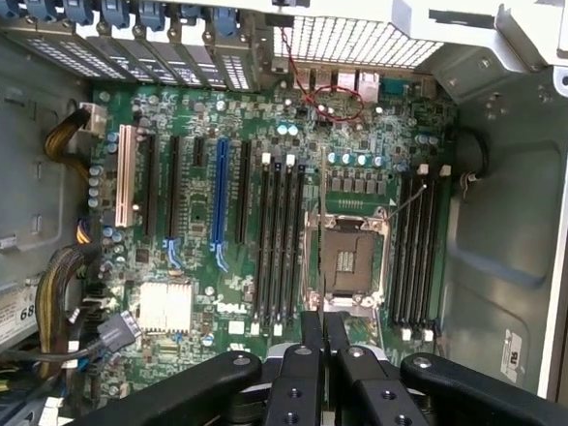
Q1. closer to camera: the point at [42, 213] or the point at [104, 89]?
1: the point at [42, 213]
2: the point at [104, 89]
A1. 1

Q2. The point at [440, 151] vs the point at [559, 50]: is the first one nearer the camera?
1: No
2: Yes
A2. 1

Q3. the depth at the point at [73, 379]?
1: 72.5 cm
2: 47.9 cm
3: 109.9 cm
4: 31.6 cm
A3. 4

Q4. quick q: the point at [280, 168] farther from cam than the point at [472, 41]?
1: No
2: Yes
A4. 2

